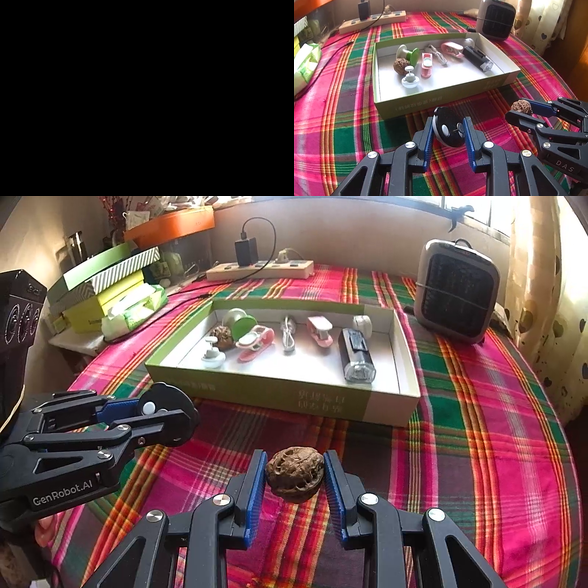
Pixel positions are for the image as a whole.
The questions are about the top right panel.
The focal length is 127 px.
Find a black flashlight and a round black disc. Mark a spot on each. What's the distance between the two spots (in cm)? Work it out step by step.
Black flashlight: pixel (477, 59), depth ≈ 23.8 cm
Round black disc: pixel (448, 127), depth ≈ 10.6 cm
Offset across the image ≈ 10.8 cm
Depth offset = 23.8 - 10.6 = 13.2 cm
Distance = √(offset across the image² + depth offset²) = √(10.8² + 13.2²) = 17.1 cm
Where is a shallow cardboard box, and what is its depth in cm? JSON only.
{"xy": [440, 101], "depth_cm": 16.5}
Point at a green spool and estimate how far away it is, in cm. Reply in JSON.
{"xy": [409, 55], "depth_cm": 20.2}
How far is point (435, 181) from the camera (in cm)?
10.8
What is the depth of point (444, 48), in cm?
25.5
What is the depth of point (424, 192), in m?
0.097
